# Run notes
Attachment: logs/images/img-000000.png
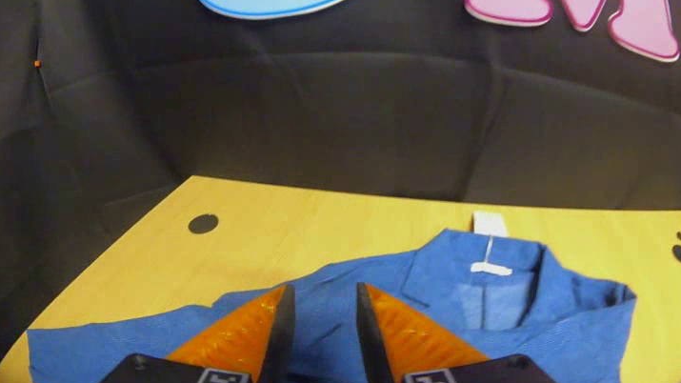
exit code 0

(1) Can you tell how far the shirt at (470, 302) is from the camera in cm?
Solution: 29.3
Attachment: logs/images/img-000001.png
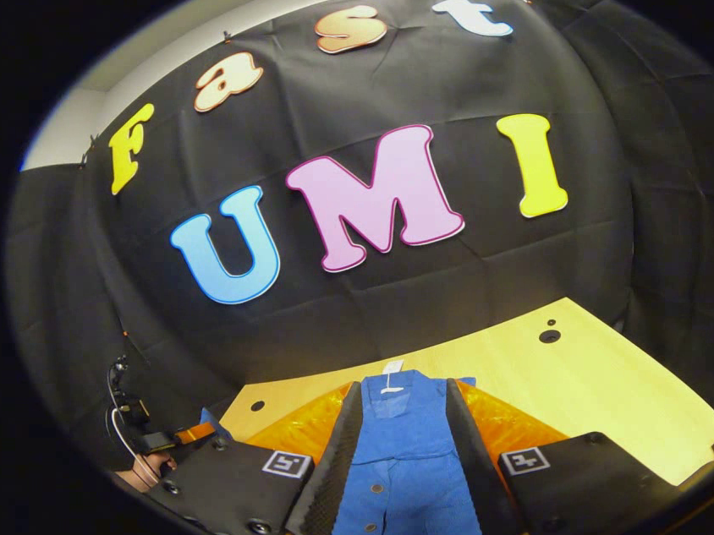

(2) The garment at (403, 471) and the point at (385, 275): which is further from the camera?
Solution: point at (385, 275)
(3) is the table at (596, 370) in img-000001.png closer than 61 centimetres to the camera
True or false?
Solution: true
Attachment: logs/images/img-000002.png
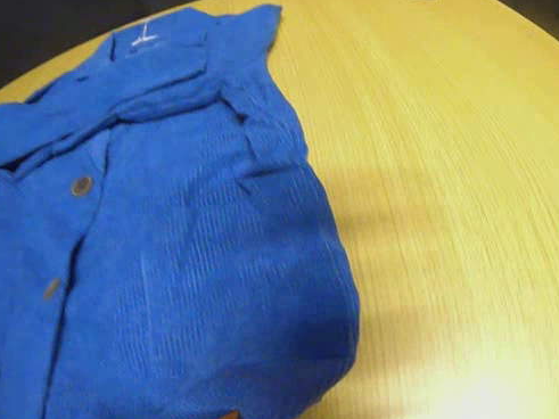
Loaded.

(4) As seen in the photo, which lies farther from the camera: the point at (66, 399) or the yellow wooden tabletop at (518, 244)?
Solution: yellow wooden tabletop at (518, 244)
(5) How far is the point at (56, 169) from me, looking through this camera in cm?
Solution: 30.8
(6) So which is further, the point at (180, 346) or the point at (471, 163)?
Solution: point at (471, 163)
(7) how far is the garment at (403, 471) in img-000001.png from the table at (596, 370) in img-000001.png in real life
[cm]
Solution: 42.4
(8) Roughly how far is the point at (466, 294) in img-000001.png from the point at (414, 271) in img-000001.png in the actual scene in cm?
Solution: 15.8
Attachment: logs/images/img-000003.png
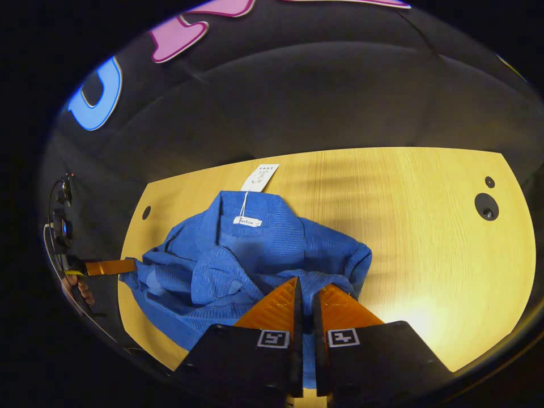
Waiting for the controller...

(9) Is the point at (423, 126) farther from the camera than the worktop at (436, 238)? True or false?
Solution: true
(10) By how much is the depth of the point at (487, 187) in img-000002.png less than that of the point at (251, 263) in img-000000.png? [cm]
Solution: 15.2
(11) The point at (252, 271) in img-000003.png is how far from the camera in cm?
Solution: 24.8
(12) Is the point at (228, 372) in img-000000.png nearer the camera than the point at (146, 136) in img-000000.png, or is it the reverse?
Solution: point at (228, 372) in img-000000.png
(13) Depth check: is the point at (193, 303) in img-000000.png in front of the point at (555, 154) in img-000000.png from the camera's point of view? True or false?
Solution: true
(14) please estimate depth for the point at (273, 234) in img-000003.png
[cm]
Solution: 26.1
